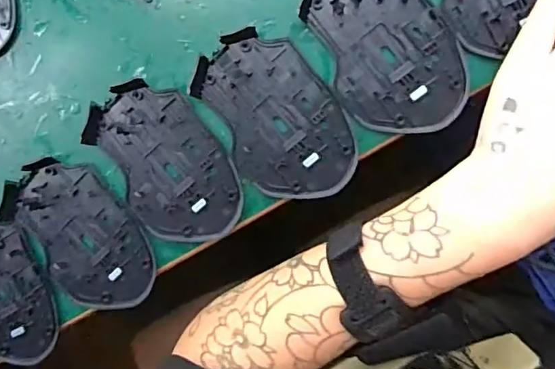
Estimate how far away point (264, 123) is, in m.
0.31
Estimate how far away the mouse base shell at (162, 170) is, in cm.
33.0
